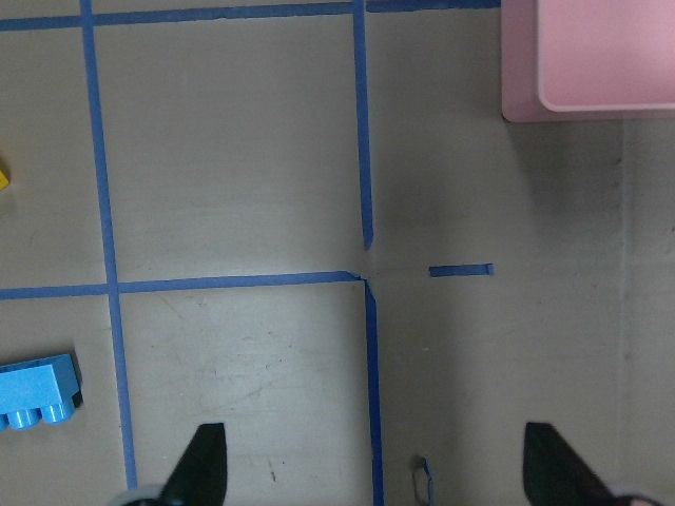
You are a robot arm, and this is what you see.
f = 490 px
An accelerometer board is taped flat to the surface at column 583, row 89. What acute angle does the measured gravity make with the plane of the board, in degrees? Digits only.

89

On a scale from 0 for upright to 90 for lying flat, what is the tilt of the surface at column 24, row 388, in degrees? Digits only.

89

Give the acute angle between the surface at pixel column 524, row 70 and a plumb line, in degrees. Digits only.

4

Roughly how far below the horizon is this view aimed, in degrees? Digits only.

84

